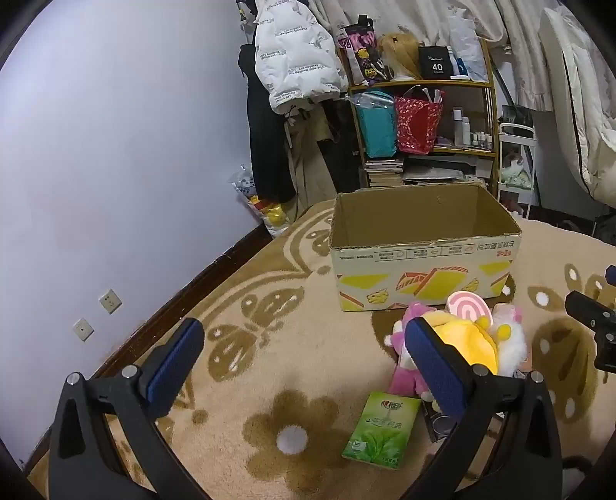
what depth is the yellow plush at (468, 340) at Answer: approx. 15.8 centimetres
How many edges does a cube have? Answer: Twelve edges
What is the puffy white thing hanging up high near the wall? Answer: It looks like a white padded jacket with dark markings.
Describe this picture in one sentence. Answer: A two-fingered gripper hovers over a tan, flower-patterned blanket with an open cardboard box, some soft toys and a green packet on it, while cluttered shelves and hanging clothes fill the background.
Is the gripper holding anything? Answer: No, nothing
